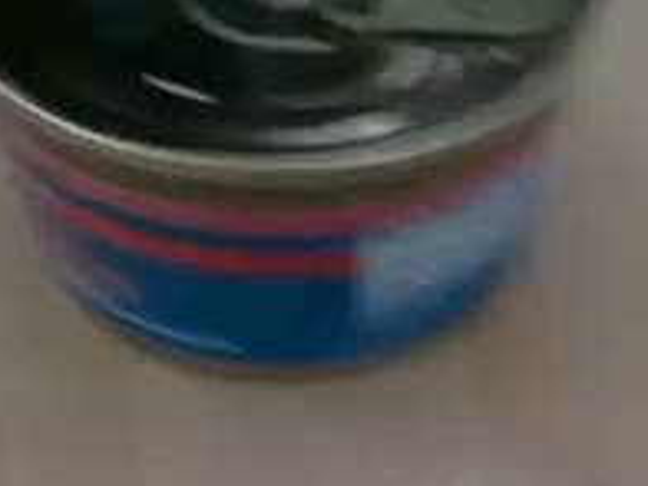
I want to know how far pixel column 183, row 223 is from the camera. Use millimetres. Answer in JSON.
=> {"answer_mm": 130}
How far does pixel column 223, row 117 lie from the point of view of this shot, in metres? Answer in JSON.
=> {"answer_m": 0.131}
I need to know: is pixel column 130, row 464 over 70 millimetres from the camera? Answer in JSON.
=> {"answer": true}
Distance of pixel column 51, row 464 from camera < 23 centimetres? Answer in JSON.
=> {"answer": true}
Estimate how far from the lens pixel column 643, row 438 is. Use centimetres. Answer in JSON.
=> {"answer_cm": 14.4}
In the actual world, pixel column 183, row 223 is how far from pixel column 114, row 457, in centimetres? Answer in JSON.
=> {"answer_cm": 3.5}
